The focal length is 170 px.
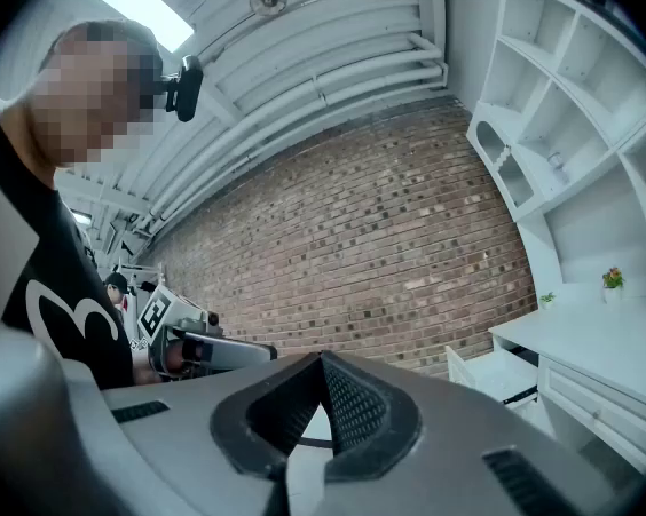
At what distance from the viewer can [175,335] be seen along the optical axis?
15.5 cm

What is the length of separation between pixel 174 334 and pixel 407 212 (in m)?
1.20

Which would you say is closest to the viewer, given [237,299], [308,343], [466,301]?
[466,301]

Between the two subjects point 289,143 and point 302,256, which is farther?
point 289,143

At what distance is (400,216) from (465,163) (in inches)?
26.07

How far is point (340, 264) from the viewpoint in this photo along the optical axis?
1.13 metres

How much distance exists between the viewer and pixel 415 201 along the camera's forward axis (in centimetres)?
103.4

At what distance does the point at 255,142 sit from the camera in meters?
1.33

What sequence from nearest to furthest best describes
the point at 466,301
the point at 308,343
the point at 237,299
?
the point at 466,301 < the point at 308,343 < the point at 237,299

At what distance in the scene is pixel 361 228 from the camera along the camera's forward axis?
112.9 cm

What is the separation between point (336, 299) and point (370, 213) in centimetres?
61.3

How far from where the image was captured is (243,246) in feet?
4.81

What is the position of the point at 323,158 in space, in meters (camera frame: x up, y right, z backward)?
(0.827, 0.007, -1.337)

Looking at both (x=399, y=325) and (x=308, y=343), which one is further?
(x=308, y=343)

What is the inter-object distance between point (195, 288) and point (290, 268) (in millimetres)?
1267

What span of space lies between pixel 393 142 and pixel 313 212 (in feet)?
2.72

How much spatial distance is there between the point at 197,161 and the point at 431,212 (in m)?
2.05

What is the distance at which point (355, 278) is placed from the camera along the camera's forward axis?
1.08 m

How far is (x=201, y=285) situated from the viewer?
1.61 metres

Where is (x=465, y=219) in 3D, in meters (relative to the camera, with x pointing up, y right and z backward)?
(0.253, 0.891, -0.903)

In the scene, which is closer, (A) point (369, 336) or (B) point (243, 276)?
(A) point (369, 336)

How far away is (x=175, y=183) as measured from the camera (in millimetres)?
1521

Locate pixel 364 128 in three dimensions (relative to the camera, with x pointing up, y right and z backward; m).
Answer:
(1.089, 0.351, -1.259)
